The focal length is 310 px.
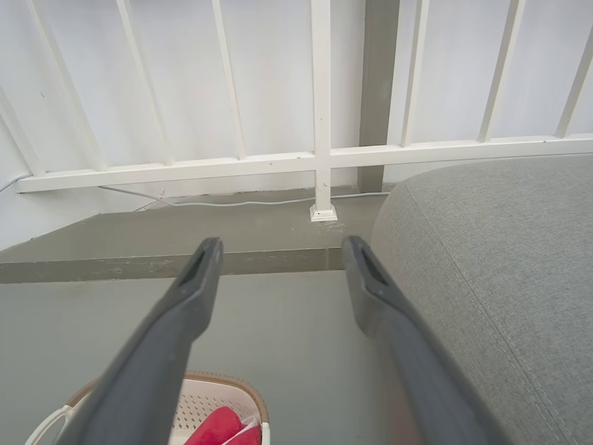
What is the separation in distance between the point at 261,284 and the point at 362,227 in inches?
11.77

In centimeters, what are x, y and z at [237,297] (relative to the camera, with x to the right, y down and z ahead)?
(-14.0, 17.9, 71.2)

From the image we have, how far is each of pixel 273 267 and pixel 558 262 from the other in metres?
0.574

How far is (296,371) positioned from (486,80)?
31.30 inches

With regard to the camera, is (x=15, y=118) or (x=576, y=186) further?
(x=15, y=118)

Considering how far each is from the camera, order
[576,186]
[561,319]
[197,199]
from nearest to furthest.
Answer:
[561,319], [576,186], [197,199]

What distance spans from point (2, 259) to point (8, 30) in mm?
600

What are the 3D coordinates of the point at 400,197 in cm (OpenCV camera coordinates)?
(15.3, -3.7, 46.4)

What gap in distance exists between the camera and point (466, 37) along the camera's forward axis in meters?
0.705

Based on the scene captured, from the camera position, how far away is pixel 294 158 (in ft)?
2.467

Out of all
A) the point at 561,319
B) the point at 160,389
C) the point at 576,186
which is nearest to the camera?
the point at 160,389

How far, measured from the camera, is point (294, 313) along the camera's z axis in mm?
666

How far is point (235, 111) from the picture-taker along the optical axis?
69.8 cm

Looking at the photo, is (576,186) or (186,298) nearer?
(186,298)

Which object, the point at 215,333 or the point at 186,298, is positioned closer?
the point at 186,298

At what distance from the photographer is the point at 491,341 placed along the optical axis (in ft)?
0.832

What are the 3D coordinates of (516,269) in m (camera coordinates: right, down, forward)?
(0.196, 0.042, 0.284)

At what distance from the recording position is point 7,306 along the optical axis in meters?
0.718

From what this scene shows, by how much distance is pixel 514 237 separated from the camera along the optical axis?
0.314m

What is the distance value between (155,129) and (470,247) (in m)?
0.712

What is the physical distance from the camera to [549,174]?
1.296 ft

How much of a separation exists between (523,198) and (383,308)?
1.209ft

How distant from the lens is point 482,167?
44.7 cm
